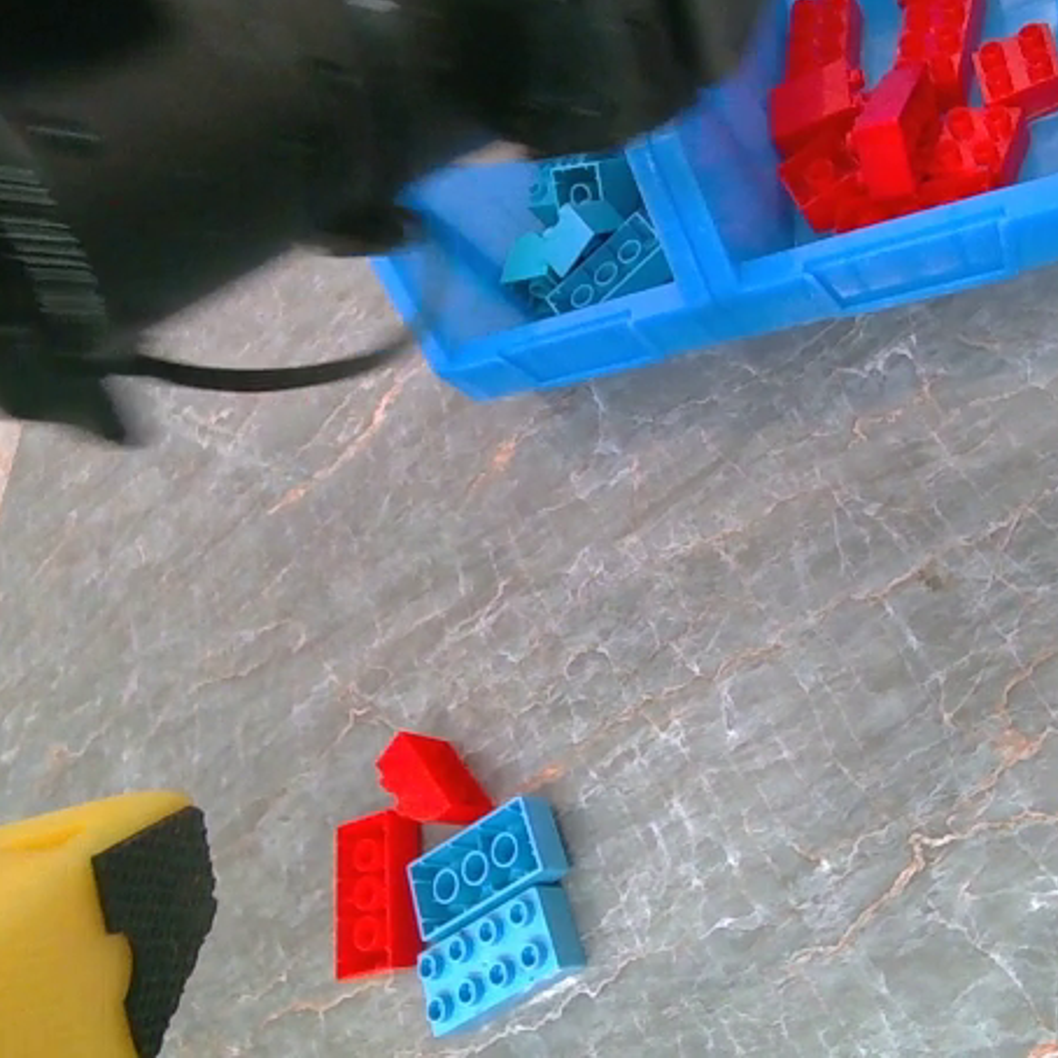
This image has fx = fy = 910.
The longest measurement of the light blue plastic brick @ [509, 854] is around 68 millimeters.
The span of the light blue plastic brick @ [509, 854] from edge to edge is 33 millimeters.
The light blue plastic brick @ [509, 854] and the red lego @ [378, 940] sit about 70 millimeters from each other.
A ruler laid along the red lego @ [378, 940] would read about 64 millimeters.
